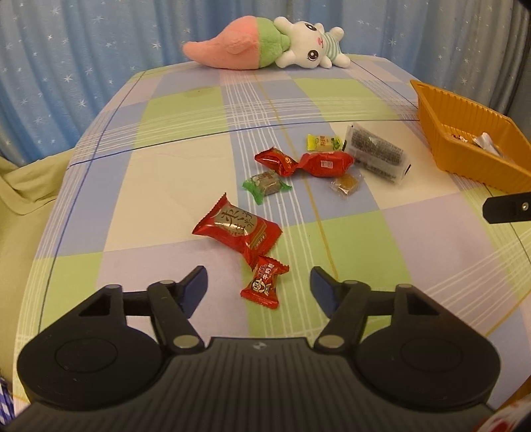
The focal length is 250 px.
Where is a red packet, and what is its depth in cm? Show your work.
Position in the image: (240, 230)
Edge pixels: (208, 213), (269, 249)
Span in the image = √((269 − 208)² + (249 − 213)²) = 71 px
Physical span ≈ 6.1 cm
Distance from the camera = focal length × physical span / span in the image = 250 × 6.1 / 71 = 21.5 cm
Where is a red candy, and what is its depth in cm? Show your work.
Position in the image: (261, 291)
Edge pixels: (257, 303), (274, 259)
Span in the image = √((274 − 257)² + (303 − 259)²) = 47 px
Physical span ≈ 3.7 cm
Distance from the camera = focal length × physical span / span in the image = 250 × 3.7 / 47 = 19.7 cm
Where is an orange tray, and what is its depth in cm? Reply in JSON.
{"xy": [447, 114], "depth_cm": 34.7}
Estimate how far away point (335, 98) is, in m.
0.40
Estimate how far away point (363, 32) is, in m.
0.60
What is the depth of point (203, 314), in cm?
18.5
